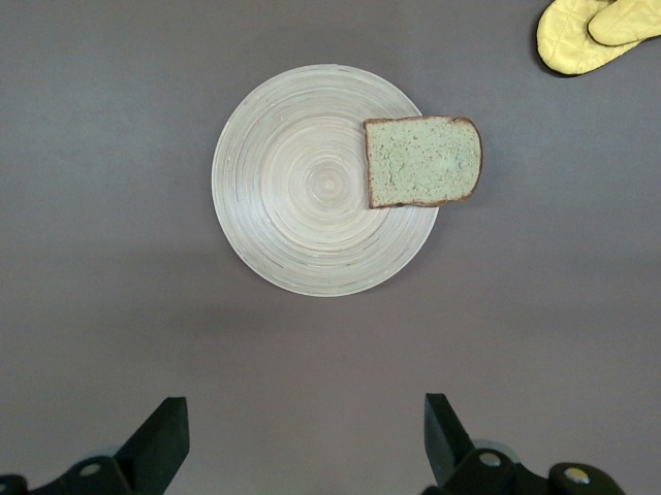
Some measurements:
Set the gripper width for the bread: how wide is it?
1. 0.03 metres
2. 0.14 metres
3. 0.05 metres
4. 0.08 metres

2

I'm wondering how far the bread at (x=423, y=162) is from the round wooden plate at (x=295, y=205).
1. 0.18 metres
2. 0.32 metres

1

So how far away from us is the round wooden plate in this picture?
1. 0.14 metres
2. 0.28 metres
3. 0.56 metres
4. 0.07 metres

3

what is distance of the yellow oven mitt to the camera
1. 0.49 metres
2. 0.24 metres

1

